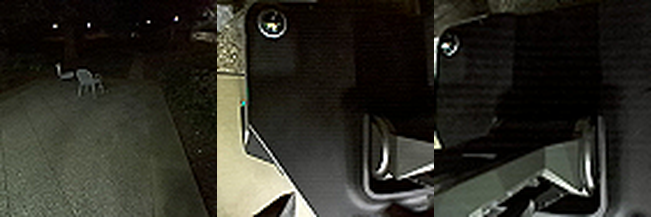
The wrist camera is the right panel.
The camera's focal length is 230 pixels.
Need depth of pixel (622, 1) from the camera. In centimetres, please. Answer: About 40.9 centimetres from the camera.
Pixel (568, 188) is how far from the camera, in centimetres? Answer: I'd estimate 31.6 centimetres.
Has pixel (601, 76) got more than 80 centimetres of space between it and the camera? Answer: no
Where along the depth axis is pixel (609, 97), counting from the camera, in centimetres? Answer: 40.7 centimetres, roughly.
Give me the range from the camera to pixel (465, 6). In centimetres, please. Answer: Pixel (465, 6) sits about 70.6 centimetres away.
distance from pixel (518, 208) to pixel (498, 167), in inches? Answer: Around 3.0 inches.
